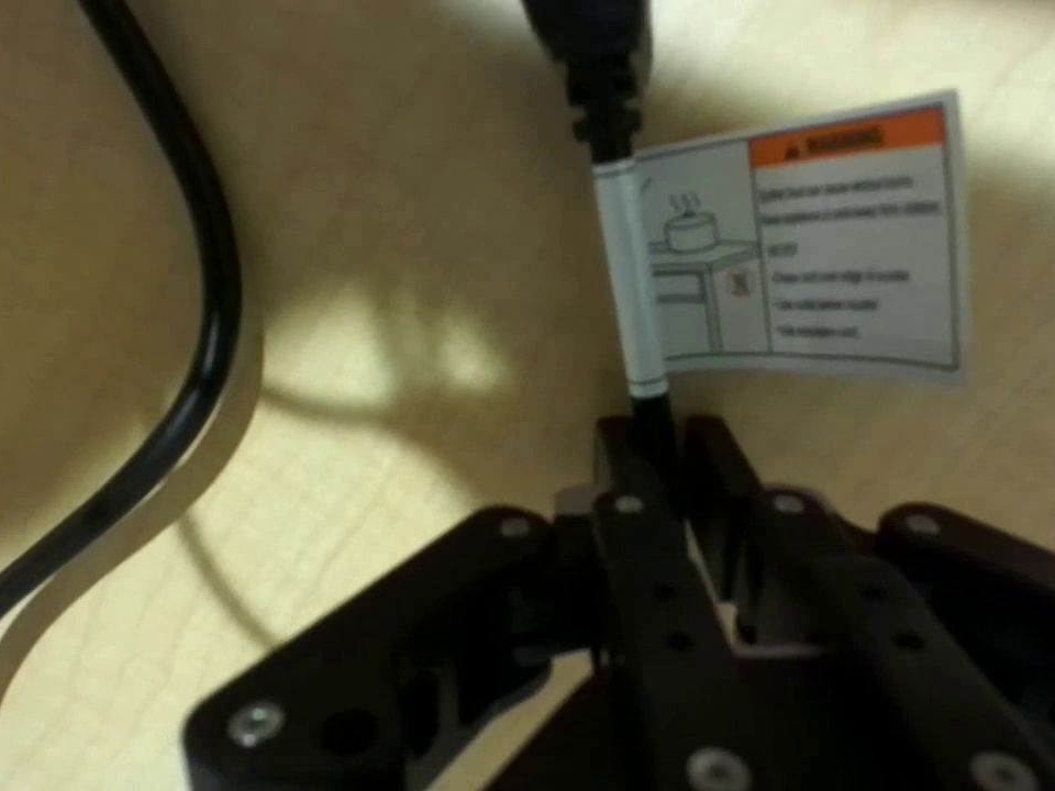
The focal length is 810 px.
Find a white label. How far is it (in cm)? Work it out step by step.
Pixel: (806, 212)
Opposite edges: (798, 124), (815, 371)
Apparent size = sqrt((815 - 798)**2 + (371 - 124)**2) = 248 px
Physical size ~ 4.5 cm
Depth = focal length * physical size / apparent size = 810 * 4.5 / 248 = 14.7 cm
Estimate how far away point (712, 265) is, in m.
0.15
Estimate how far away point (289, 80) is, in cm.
16.1
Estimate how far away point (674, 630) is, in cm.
9.2
